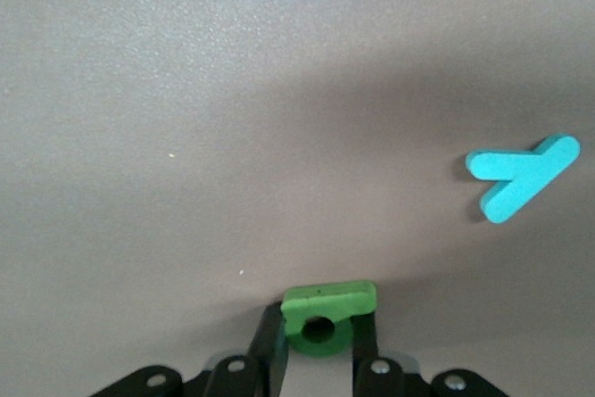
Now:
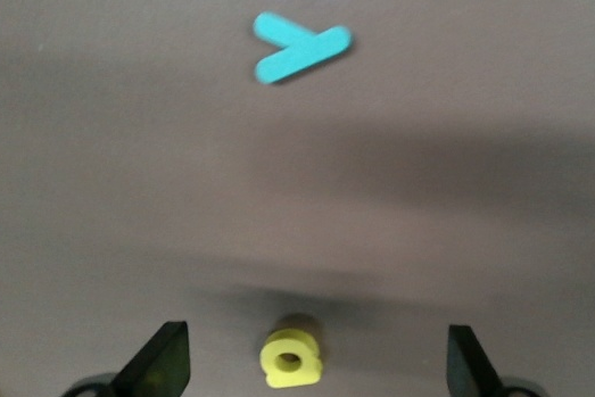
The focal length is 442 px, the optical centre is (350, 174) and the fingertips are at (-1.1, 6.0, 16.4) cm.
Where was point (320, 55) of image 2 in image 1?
[551, 174]
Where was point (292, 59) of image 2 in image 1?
[521, 191]
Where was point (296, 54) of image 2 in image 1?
[523, 184]
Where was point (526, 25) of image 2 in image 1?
out of view
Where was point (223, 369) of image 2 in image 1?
out of view
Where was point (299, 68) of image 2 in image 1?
[531, 197]
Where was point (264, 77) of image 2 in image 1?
[495, 219]
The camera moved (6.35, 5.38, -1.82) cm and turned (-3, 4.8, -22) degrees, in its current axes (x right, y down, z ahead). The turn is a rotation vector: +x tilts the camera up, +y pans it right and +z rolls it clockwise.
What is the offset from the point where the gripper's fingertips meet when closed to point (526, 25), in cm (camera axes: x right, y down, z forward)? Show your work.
Same point in image 1: out of view, so can't triangulate
Depth by eye: about 15.4 cm
Right of the camera = (x - centre x) * depth / focal length = (526 - 350) * 15.4 / 442 = 6.1 cm
Down from the camera = (y - centre y) * depth / focal length = (25 - 174) * 15.4 / 442 = -5.2 cm
Offset = (right, down, depth) - fingertips = (6.1, -5.2, 15.4) - (-1.1, 6.0, 16.4) = (7.2, -11.2, -1.0) cm
Is that point where the fingertips would close? no
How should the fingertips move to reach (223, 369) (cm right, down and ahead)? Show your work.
Same point in image 1: out of view, so can't triangulate
Depth by eye: about 20.2 cm
Right of the camera = (x - centre x) * depth / focal length = (223 - 350) * 20.2 / 442 = -5.8 cm
Down from the camera = (y - centre y) * depth / focal length = (369 - 174) * 20.2 / 442 = 8.9 cm
Offset = (right, down, depth) - fingertips = (-5.8, 8.9, 20.2) - (-1.1, 6.0, 16.4) = (-4.7, 2.9, 3.8) cm
Is that point where the fingertips would close? no
